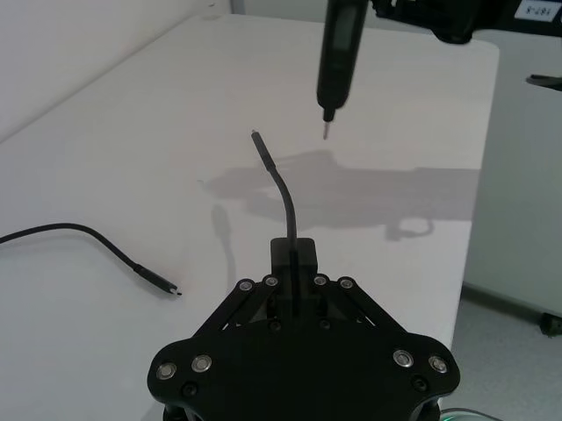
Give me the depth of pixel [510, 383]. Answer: About 92.8 cm.
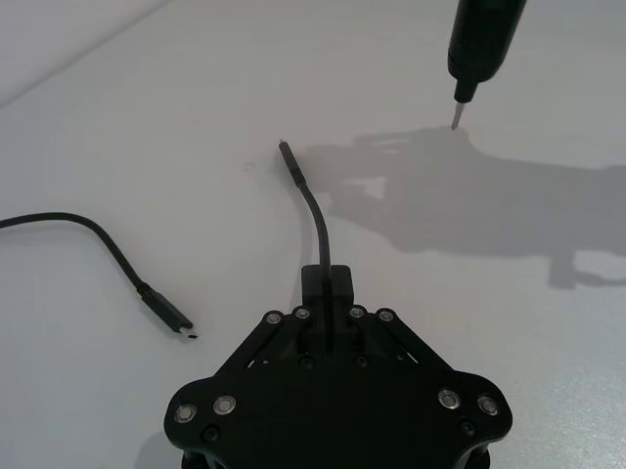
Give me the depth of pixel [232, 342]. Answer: About 18.1 cm.
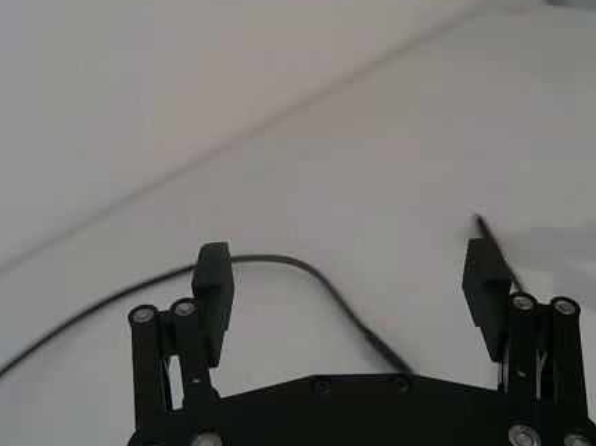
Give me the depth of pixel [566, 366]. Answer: About 12.4 cm.
